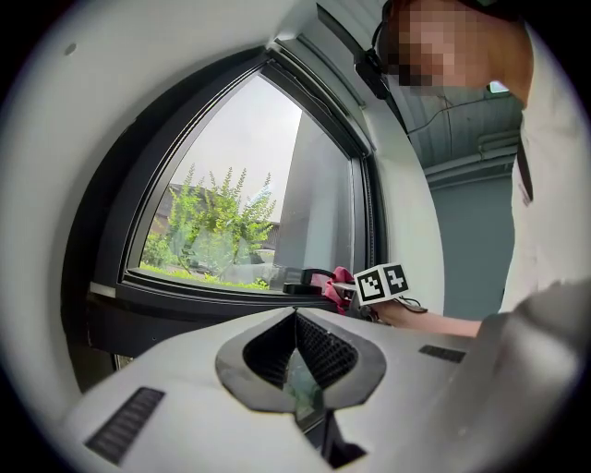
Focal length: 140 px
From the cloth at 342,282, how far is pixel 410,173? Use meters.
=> 0.646 meters
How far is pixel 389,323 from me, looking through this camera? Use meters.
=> 0.217 meters
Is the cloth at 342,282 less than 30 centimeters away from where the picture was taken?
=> No
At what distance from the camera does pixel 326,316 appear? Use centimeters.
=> 8.9 centimeters
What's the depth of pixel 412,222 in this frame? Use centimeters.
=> 49.0 centimeters
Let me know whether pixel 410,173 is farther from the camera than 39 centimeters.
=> Yes
